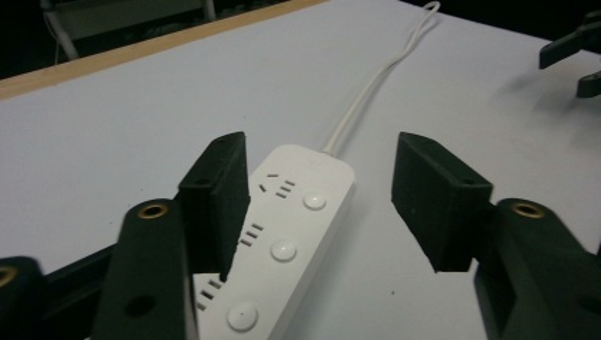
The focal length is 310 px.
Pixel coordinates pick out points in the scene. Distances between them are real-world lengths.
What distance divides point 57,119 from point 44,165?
7.2 cm

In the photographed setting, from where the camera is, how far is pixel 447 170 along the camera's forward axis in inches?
3.25

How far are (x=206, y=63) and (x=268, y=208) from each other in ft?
0.944

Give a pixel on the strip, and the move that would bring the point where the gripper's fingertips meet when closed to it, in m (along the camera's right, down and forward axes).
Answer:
[284,240], offset (-0.015, 0.046, 0.075)

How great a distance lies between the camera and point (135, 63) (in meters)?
0.407

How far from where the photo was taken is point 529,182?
0.883ft

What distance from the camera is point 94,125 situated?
30.9 centimetres

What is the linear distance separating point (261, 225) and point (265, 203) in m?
0.018

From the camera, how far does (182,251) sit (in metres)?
0.062

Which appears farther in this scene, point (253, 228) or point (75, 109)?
point (75, 109)

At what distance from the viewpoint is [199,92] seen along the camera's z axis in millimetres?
357

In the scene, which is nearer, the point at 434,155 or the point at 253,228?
the point at 434,155

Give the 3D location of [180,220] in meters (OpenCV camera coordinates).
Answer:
(-0.028, 0.012, 0.072)

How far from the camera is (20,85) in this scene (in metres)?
0.364

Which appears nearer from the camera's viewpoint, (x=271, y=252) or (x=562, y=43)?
(x=271, y=252)

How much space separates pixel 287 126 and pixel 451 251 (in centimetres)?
24.8

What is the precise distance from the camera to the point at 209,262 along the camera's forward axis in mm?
83

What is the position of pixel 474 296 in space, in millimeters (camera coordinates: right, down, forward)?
(110, 80, 194)
